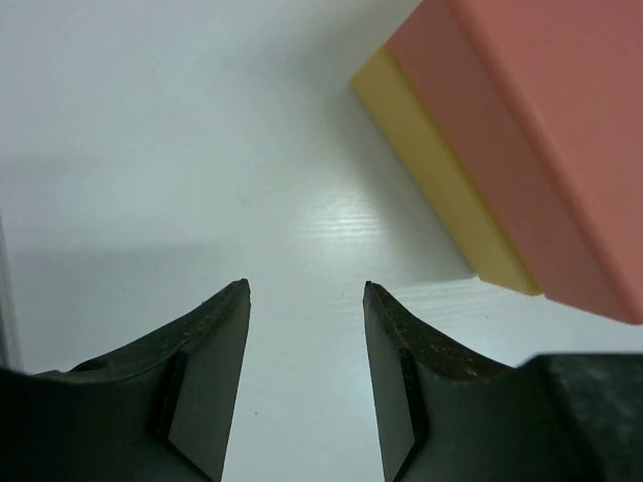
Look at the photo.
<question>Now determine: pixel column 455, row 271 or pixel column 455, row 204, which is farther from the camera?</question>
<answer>Pixel column 455, row 271.</answer>
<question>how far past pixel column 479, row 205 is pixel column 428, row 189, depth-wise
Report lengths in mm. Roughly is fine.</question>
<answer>51 millimeters.</answer>
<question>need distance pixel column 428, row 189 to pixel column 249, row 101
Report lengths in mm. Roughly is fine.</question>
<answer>150 millimeters.</answer>
